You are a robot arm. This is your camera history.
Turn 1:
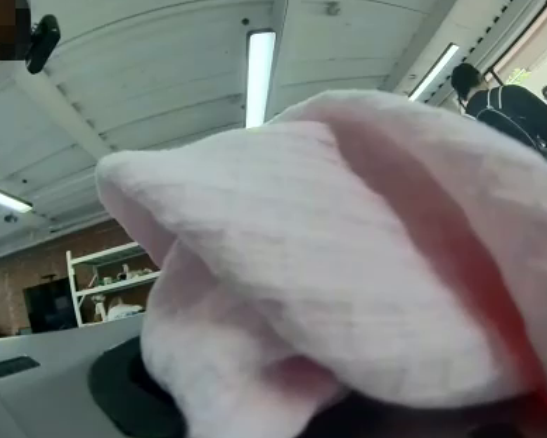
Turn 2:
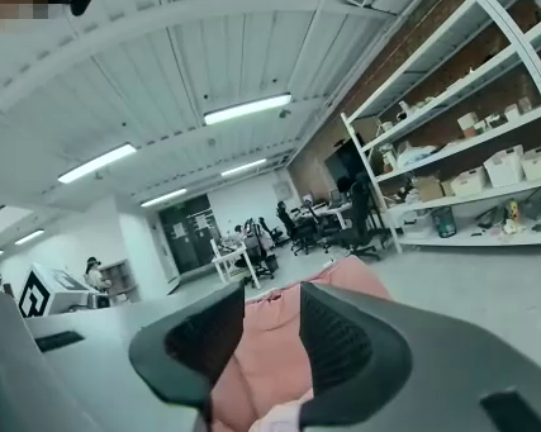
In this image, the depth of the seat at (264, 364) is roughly 60 centimeters.
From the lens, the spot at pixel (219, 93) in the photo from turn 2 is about 265 centimeters away.
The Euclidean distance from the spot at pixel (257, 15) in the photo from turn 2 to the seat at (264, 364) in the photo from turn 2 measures 293 centimeters.
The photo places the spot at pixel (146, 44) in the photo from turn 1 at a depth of 131 centimeters.
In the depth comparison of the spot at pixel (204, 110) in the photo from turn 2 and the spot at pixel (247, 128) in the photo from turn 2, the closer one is the spot at pixel (204, 110) in the photo from turn 2.
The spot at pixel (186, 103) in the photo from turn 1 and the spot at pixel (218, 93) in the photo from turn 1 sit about 43 centimeters from each other.
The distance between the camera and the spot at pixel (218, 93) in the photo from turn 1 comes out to 229 centimeters.
